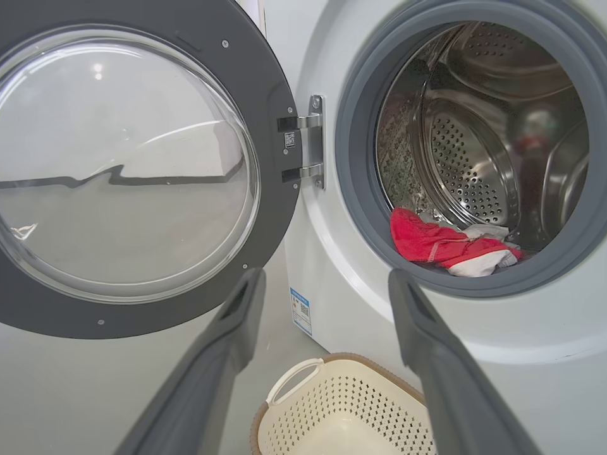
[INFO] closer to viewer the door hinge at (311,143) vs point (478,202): The door hinge at (311,143)
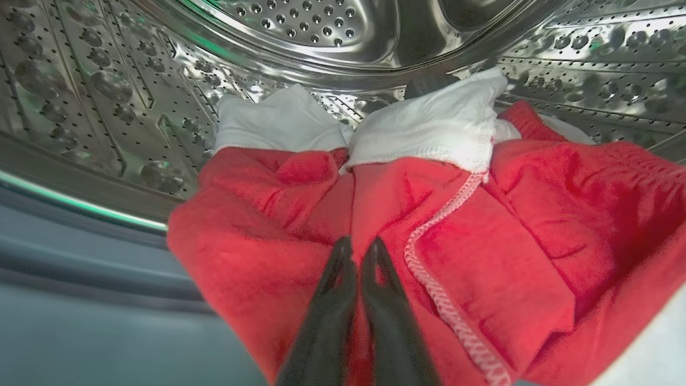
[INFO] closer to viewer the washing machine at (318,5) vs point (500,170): Point (500,170)
